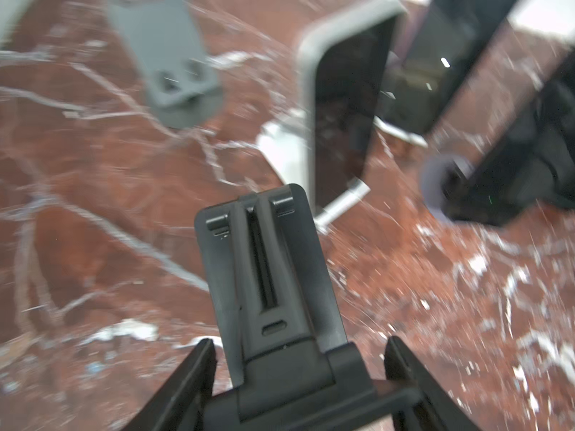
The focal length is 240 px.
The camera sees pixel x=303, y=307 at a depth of 89 mm.
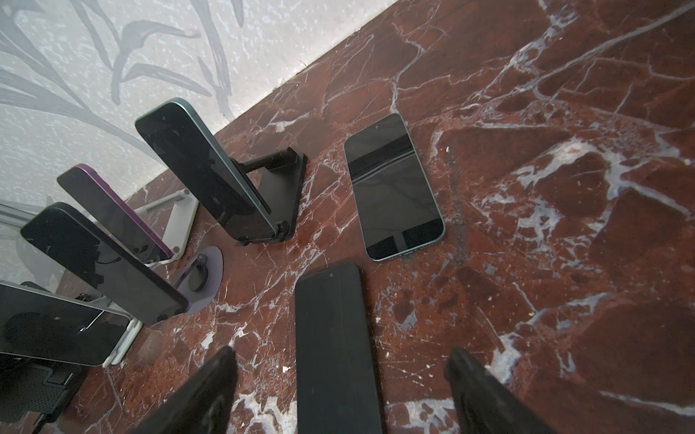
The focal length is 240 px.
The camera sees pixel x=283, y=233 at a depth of 271 mm.
